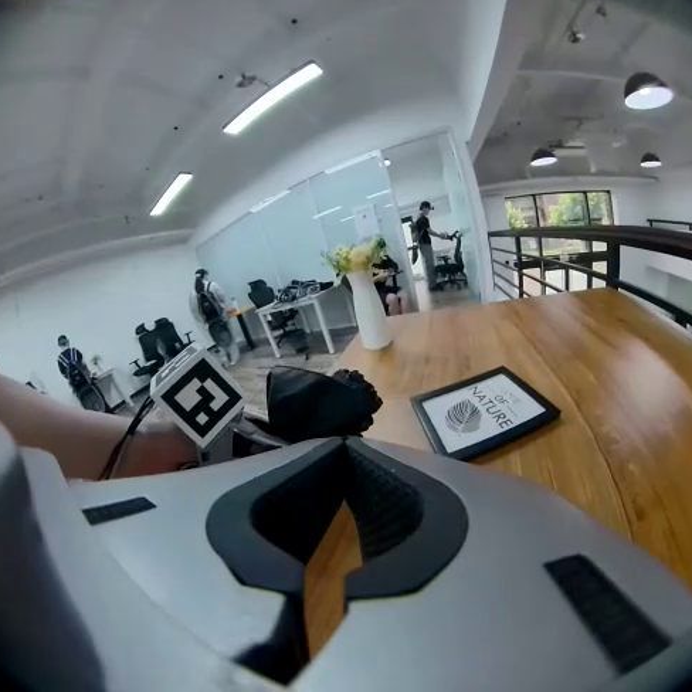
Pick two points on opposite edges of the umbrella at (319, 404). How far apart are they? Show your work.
Real span ≈ 14.1 cm
Edges: (266, 403), (380, 407)
Span in the image = √((380 - 266)² + (407 - 403)²) = 114 px
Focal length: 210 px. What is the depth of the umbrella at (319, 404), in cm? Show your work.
Depth = focal length · real span / span in the image = 210 · 14.1 / 114 = 26.0 cm
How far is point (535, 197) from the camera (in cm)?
409.3
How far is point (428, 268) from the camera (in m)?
4.11
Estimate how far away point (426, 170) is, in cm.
303.6
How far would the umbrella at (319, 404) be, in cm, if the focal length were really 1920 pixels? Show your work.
Depth = focal length · real span / span in the image = 1920 · 14.1 / 114 = 237.5 cm
